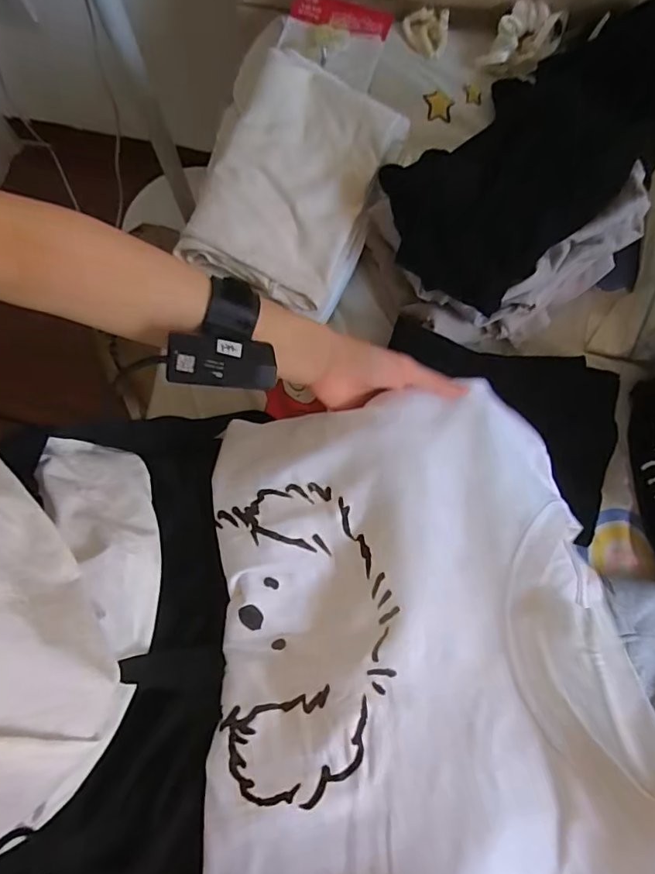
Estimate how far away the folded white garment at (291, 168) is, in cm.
50.7
